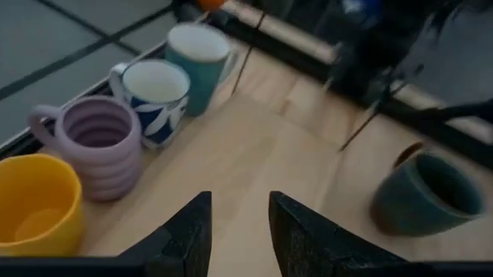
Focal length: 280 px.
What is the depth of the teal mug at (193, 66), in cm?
39.4
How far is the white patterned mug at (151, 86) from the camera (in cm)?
34.2
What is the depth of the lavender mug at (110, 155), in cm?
31.0
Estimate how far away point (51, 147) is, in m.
0.340
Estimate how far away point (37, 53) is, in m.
1.716
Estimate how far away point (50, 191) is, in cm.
28.9
